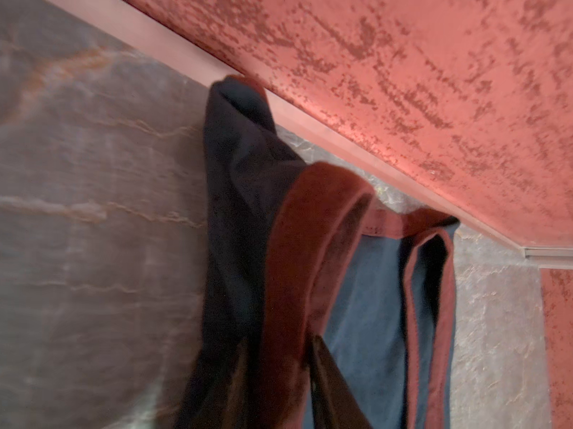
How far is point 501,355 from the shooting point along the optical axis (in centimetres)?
30.8

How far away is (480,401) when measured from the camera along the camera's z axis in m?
0.26

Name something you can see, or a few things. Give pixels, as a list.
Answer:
- maroon strap [310,229]

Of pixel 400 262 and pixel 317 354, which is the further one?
pixel 400 262

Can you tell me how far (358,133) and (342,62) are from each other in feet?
0.22

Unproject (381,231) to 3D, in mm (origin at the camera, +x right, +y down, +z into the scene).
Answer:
(66, 11, 171)

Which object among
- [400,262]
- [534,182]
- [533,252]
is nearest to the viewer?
[400,262]

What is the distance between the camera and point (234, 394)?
0.07 m

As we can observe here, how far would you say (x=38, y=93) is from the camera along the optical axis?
0.254 ft

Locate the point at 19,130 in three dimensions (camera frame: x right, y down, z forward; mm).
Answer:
(-85, -25, 74)

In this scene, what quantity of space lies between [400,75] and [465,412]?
292mm

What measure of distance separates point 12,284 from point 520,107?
24.0 centimetres

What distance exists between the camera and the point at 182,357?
0.315 feet

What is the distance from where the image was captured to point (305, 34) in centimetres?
11.6

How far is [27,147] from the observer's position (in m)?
0.07

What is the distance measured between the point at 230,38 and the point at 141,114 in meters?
0.06

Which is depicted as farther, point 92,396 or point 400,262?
point 400,262

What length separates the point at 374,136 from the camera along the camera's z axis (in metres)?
0.19
